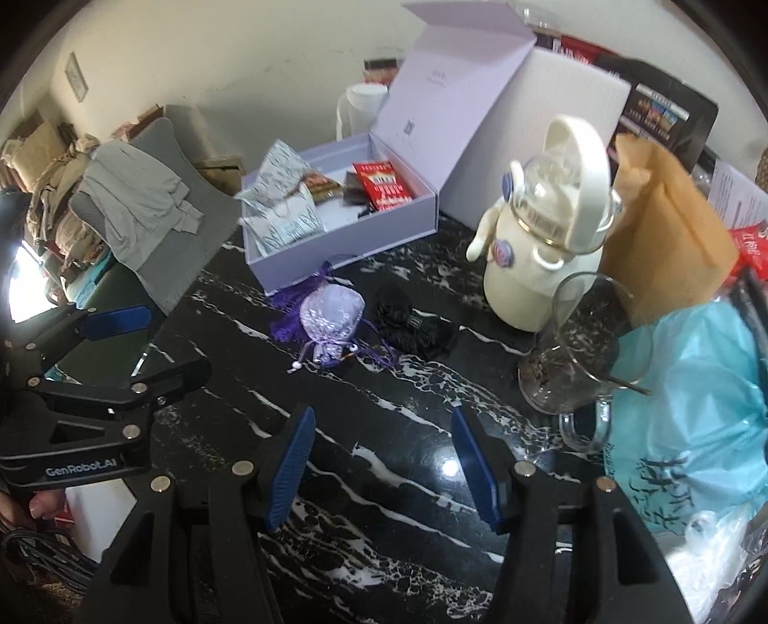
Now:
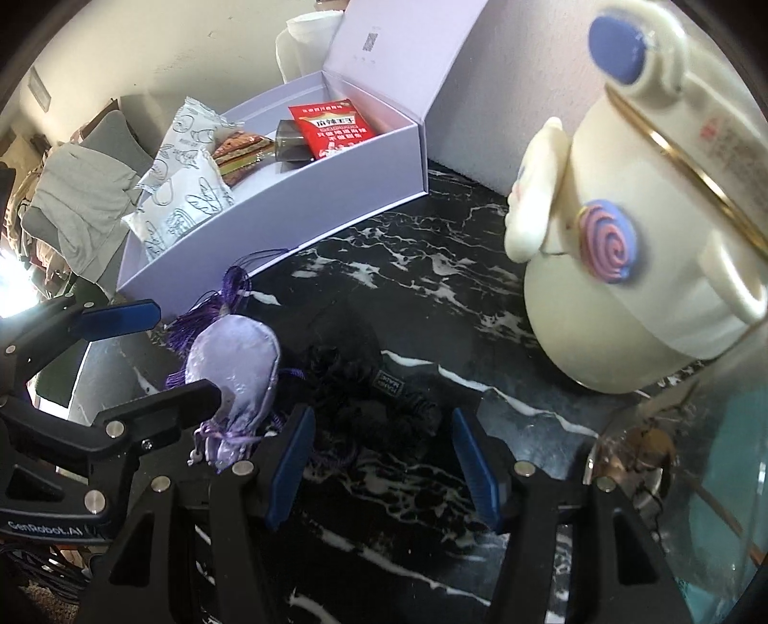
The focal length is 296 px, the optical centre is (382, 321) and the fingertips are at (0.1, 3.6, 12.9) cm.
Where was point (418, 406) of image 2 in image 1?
[428, 330]
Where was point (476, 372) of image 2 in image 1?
[459, 321]
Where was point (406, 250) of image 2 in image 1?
[424, 261]
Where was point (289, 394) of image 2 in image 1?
[363, 328]
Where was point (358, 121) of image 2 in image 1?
[397, 180]
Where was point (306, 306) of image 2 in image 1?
[369, 287]
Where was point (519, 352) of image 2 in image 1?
[481, 313]
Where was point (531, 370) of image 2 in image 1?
[487, 321]
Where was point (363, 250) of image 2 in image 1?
[400, 260]
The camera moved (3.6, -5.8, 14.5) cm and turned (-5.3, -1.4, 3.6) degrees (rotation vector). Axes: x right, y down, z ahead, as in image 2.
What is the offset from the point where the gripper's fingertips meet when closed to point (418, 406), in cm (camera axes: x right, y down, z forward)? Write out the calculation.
Match in image 1: (428, 330)
Lens distortion: small
Corrected for the turn = (428, 330) rotated by (5.3, 1.4, -3.6) degrees = (435, 299)
Parallax in y = 299 − 406 = -107 px
Pixels from centre = 299 − 321 = -22 px
Depth = (focal length × move down − pixels from centre × move ahead) / parallax = (296 × (-5.8) − (-22) × 14.5) / (-107) = (-1716.8 − (-319)) / (-107) = -1397.8 / (-107) = 13.1 cm
Right of the camera = (x − centre x) × depth / focal length = (418 − 382) × 13.1 / 296 = 1.6 cm
Down from the camera = (y − centre y) × depth / focal length = (406 − 321) × 13.1 / 296 = 3.8 cm
Offset = (right, down, depth) − fingertips = (1.6, 3.8, 13.1) − (0.1, 3.6, 12.9) = (1.5, 0.2, 0.2) cm
Would closing now pinch that exact spot? yes
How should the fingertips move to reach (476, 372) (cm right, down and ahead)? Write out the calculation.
Match in image 1: (459, 321)
Lens distortion: small
Corrected for the turn = (459, 321) rotated by (5.3, 1.4, -3.6) degrees = (466, 288)
Parallax in y = 288 − 372 = -84 px
Pixels from centre = 288 − 321 = -33 px
Depth = (focal length × move down − pixels from centre × move ahead) / parallax = (296 × (-5.8) − (-33) × 14.5) / (-84) = (-1716.8 − (-478.5)) / (-84) = -1238.3 / (-84) = 14.7 cm
Right of the camera ≈ 4.9 cm
Down from the camera ≈ 2.7 cm
Offset = (right, down, depth) − fingertips = (4.9, 2.7, 14.7) − (0.1, 3.6, 12.9) = (4.8, -0.9, 1.8) cm
Would closing now pinch that exact spot? no
